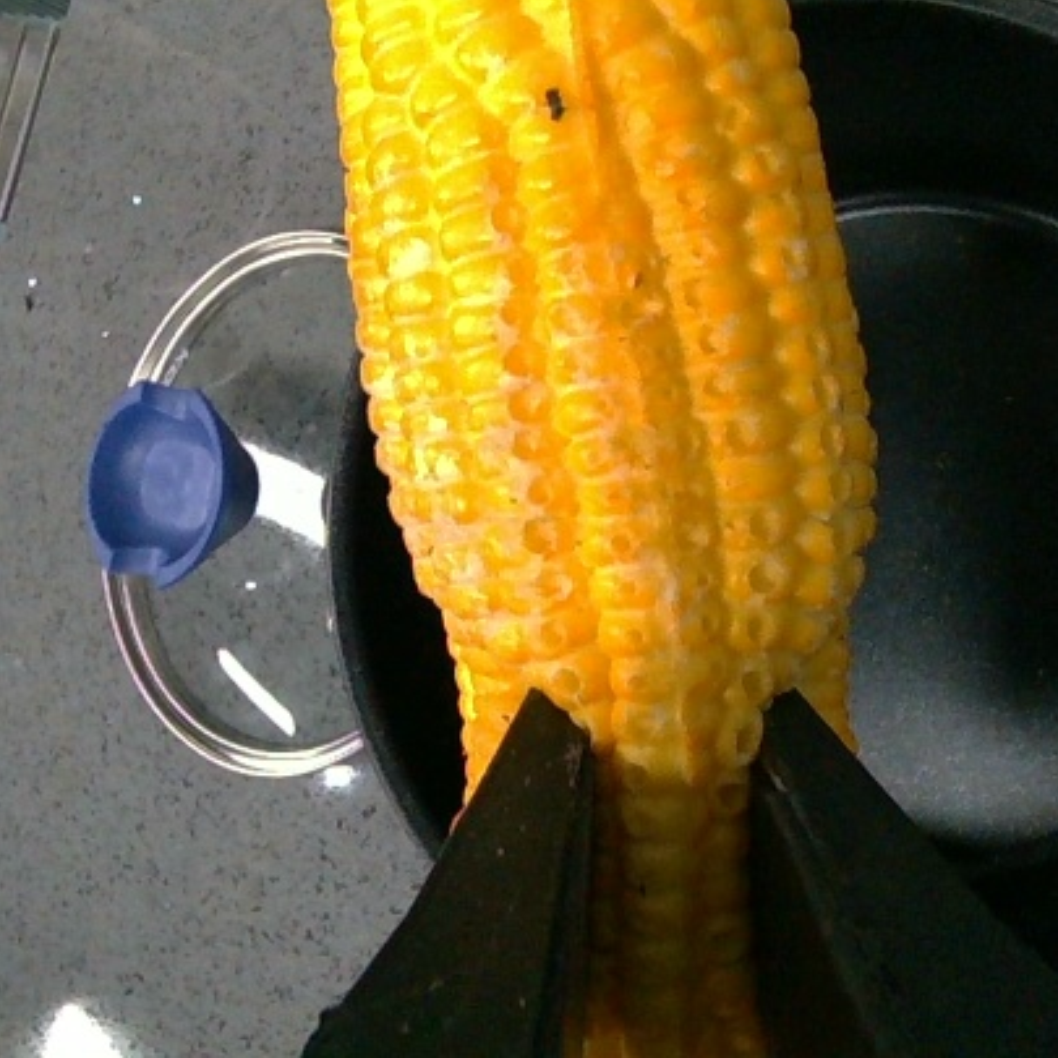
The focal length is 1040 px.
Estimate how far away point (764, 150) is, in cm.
8.8
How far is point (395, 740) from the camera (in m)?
0.196
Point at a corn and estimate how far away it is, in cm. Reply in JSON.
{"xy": [612, 367], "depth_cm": 8.3}
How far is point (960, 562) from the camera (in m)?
0.213
